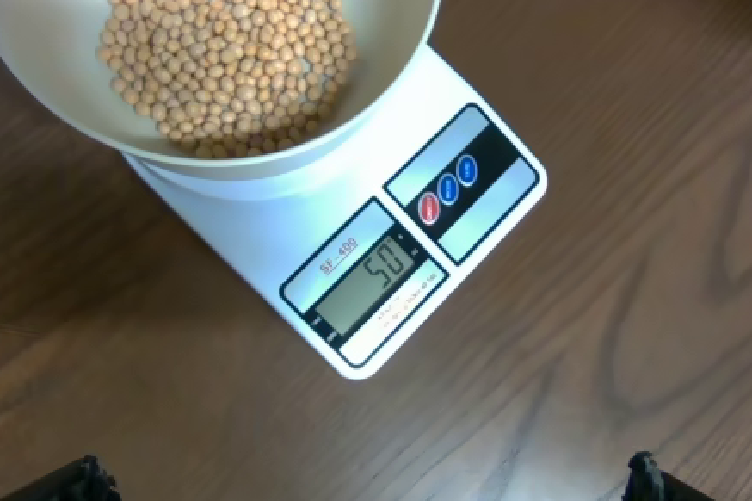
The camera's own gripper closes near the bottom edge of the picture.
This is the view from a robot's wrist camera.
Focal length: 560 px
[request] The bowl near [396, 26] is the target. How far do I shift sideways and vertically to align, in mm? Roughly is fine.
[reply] 10 millimetres right and 73 millimetres up
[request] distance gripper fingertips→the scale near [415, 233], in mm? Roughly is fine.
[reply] 198 millimetres
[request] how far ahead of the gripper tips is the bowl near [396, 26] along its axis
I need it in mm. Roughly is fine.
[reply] 191 millimetres
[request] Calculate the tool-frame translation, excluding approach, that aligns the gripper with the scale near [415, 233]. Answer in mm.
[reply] 21 millimetres right and 20 millimetres down
